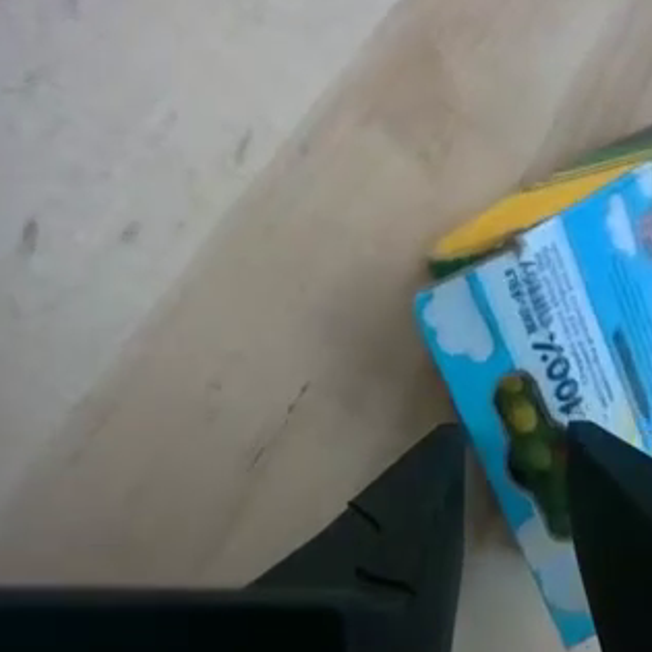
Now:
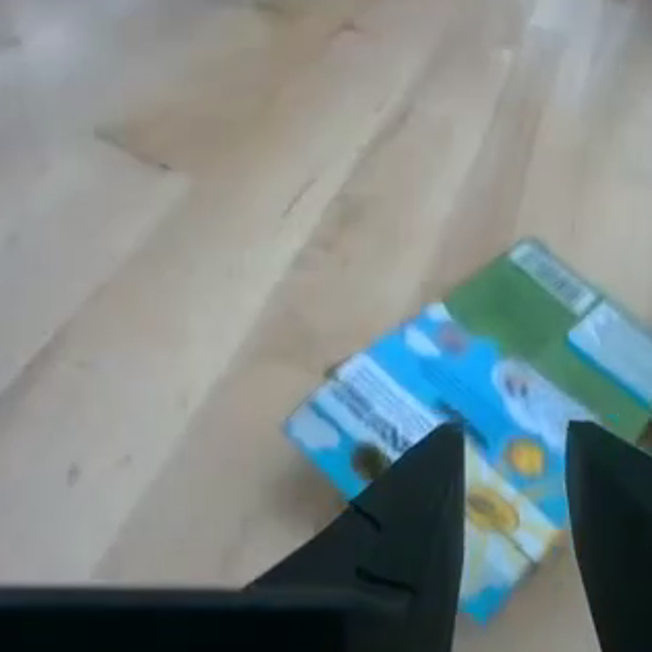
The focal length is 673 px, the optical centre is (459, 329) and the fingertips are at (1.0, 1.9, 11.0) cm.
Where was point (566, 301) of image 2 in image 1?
out of view
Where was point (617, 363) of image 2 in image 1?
out of view
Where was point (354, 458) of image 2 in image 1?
[500, 387]
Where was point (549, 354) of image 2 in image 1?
out of view
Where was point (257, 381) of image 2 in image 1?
[357, 158]
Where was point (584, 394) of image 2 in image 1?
out of view
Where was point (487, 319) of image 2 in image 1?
out of view
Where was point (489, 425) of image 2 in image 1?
out of view
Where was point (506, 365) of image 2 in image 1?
out of view
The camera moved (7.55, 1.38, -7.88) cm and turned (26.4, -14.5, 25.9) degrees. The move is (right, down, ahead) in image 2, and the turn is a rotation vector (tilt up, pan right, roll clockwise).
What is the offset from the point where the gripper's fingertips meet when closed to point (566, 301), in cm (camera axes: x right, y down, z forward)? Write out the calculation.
In image 1: out of view, so can't triangulate
Depth ≈ 22.6 cm
Right of the camera = (x - centre x) · depth / focal length = (566 - 459) · 22.6 / 673 = 3.6 cm
Down from the camera = (y - centre y) · depth / focal length = (301 - 329) · 22.6 / 673 = -0.9 cm
From the fingertips = (right, down, depth) - fingertips = (3.6, -0.9, 22.6) - (1.0, 1.9, 11.0) = (2.6, -2.8, 11.6) cm
Between the fingers? no
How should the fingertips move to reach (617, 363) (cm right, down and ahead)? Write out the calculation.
In image 1: out of view, so can't triangulate
Depth ≈ 21.4 cm
Right of the camera = (x - centre x) · depth / focal length = (617 - 459) · 21.4 / 673 = 5.0 cm
Down from the camera = (y - centre y) · depth / focal length = (363 - 329) · 21.4 / 673 = 1.1 cm
From the fingertips = (right, down, depth) - fingertips = (5.0, 1.1, 21.4) - (1.0, 1.9, 11.0) = (4.0, -0.8, 10.4) cm
Between the fingers? no
